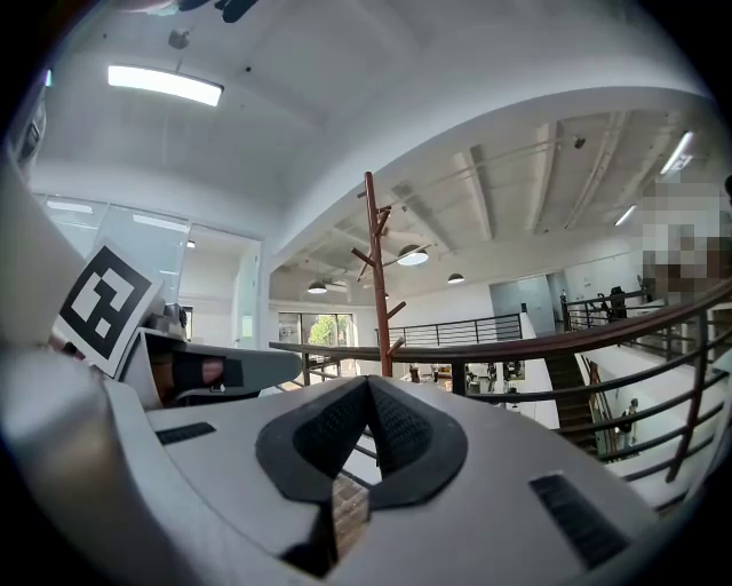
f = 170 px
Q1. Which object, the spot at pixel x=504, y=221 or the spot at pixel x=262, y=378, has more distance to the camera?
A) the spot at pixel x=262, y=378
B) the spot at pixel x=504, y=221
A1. B) the spot at pixel x=504, y=221

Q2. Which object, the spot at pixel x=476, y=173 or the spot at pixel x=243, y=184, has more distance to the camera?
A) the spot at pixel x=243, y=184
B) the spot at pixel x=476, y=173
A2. B) the spot at pixel x=476, y=173

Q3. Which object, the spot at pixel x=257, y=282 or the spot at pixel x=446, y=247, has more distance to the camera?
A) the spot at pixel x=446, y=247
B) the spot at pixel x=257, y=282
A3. A) the spot at pixel x=446, y=247

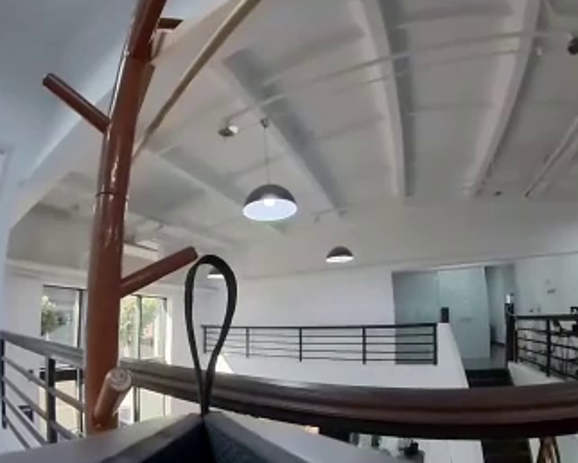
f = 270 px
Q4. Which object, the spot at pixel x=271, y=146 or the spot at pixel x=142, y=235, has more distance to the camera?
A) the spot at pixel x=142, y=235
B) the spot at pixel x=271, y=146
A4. A) the spot at pixel x=142, y=235

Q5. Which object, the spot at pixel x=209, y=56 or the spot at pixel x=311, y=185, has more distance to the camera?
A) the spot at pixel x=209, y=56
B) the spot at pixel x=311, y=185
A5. B) the spot at pixel x=311, y=185

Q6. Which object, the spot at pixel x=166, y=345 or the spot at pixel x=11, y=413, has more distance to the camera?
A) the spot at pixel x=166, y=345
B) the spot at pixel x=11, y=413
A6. A) the spot at pixel x=166, y=345

